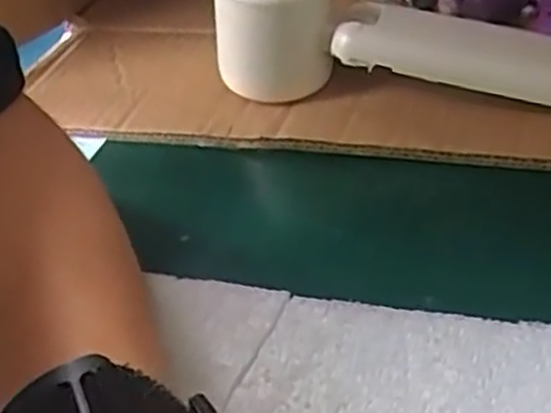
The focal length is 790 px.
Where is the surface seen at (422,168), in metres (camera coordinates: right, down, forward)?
(0.068, -0.017, 0.363)

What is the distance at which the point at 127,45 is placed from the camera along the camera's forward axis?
1.565 feet

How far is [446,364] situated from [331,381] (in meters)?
0.036

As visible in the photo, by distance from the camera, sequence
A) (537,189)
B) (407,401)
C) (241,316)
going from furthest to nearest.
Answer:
(537,189), (241,316), (407,401)

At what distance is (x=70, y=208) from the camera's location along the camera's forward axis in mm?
256

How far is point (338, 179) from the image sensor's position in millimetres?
392

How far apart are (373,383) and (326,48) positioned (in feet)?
0.601

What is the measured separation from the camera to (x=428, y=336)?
0.254 metres

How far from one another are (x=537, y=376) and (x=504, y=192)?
0.135 meters

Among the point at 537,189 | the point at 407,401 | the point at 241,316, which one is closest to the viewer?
the point at 407,401

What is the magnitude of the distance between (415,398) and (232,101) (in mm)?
204

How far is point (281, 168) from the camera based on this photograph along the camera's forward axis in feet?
1.318

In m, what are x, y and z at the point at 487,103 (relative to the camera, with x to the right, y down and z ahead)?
(0.095, -0.046, 0.354)

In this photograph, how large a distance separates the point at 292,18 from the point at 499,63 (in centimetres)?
9.4

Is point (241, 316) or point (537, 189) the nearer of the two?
point (241, 316)

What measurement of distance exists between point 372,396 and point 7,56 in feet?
0.583

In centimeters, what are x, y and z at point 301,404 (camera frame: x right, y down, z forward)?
(0.8, 6.1, 24.1)

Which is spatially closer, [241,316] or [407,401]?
[407,401]

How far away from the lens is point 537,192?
1.123 feet

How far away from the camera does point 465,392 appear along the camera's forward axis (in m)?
0.233

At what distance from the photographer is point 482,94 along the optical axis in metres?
0.348

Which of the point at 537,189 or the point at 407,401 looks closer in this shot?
the point at 407,401

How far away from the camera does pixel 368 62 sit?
0.358 meters
